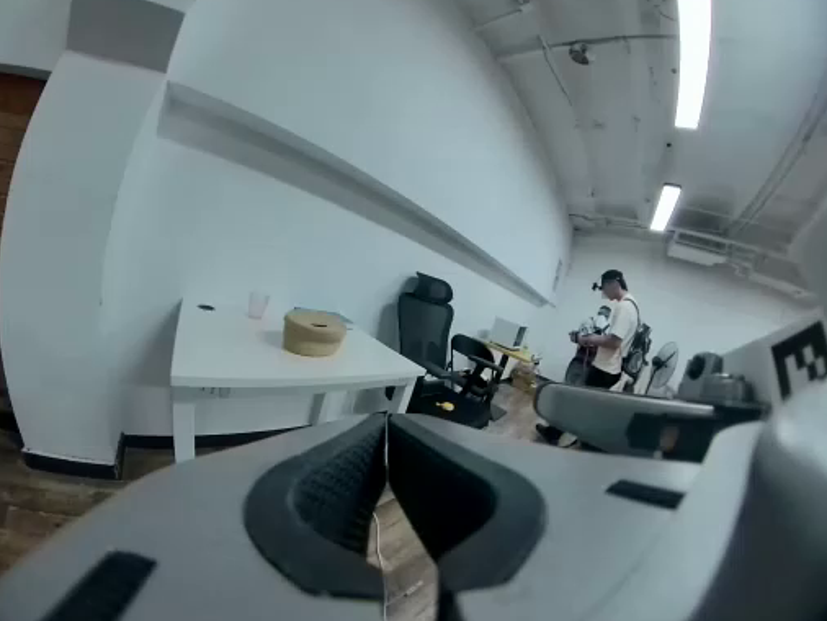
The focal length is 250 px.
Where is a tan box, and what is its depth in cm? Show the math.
Location: (314, 332)
Endpoints: (283, 329), (343, 337)
Span in the image = sqrt((343 - 283)^2 + (337 - 329)^2) = 61 px
Real span ≈ 19.3 cm
Depth = focal length * real span / span in the image = 250 * 19.3 / 61 = 79.1 cm
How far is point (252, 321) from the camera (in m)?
0.876
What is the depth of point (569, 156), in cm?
255.7
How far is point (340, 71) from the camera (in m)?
0.862
